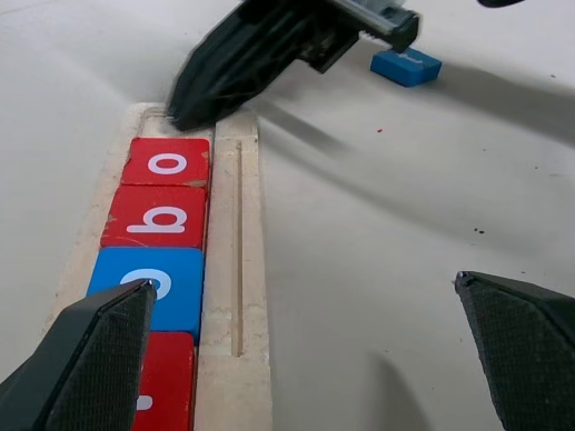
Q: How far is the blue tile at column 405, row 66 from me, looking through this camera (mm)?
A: around 248 mm
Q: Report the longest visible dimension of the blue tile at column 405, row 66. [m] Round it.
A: around 0.04 m
